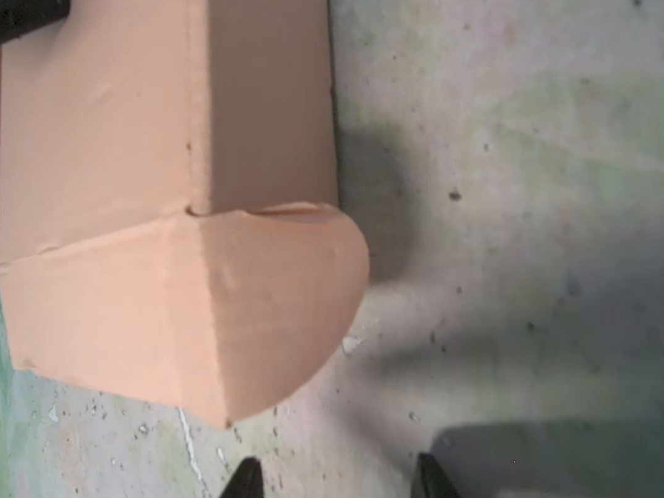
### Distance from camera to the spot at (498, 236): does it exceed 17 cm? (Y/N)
N

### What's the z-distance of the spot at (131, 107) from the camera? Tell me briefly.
9.9 cm or so.

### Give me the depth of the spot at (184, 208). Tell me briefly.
8.0 cm, roughly.

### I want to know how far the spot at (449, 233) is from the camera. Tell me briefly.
The spot at (449, 233) sits about 9.3 cm away.

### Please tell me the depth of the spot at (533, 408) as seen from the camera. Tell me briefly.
8.3 cm from the camera.

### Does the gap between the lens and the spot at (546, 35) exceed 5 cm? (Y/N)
Y

